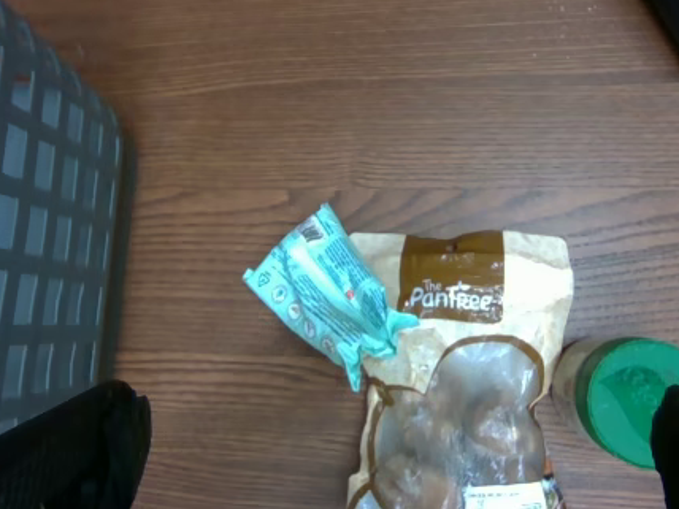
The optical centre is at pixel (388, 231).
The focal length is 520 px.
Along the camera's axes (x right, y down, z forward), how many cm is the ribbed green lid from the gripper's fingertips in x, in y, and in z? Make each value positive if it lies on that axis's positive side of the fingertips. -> [12.9, 3.7, 17.1]
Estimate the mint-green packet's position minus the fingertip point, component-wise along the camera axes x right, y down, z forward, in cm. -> [-4.7, 0.0, 24.1]
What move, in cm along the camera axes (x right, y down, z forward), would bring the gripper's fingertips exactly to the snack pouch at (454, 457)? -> [4.2, 10.2, 21.4]
